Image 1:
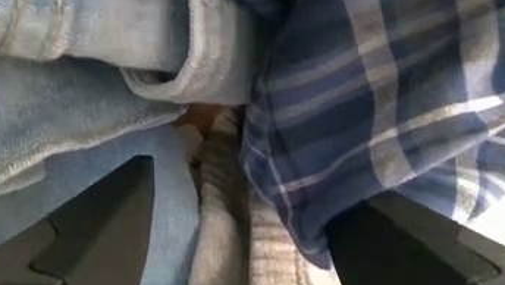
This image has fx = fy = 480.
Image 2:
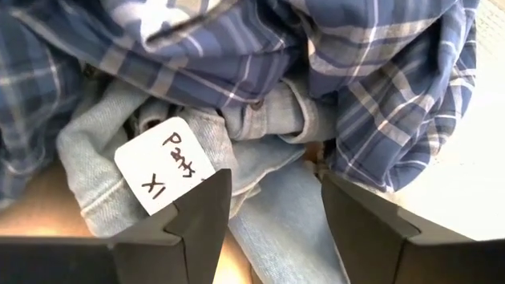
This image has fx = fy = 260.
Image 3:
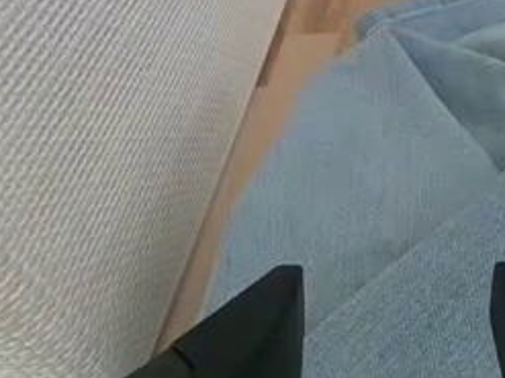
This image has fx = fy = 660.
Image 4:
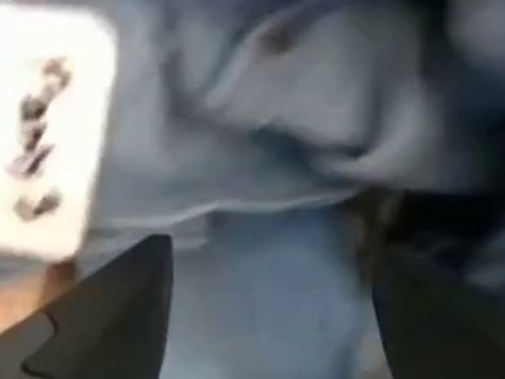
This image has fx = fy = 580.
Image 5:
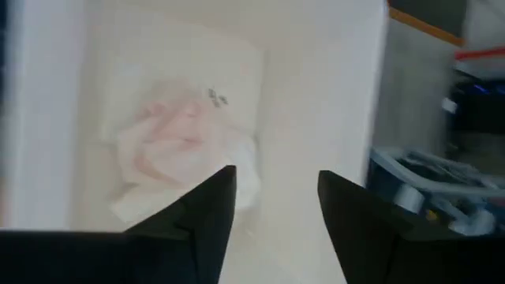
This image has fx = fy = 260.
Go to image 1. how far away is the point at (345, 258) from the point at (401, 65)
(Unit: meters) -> About 0.038 meters
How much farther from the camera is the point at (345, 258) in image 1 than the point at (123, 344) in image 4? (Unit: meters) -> 0.022 meters
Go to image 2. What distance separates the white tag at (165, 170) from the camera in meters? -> About 0.120 meters
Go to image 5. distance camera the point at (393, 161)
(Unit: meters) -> About 1.061 meters
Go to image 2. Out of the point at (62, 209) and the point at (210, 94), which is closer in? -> The point at (210, 94)
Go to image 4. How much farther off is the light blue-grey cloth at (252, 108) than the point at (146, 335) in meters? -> About 0.029 meters
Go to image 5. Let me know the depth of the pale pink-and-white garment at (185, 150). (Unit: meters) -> About 0.335 meters
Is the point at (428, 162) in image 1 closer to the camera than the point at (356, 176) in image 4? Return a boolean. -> True
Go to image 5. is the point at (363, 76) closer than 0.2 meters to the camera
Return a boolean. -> False
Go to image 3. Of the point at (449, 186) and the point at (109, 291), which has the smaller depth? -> The point at (449, 186)
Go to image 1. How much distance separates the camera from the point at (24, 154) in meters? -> About 0.110 meters
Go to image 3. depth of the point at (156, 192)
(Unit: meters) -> About 0.305 meters
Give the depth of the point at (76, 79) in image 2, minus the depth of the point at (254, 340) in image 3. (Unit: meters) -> 0.033 meters
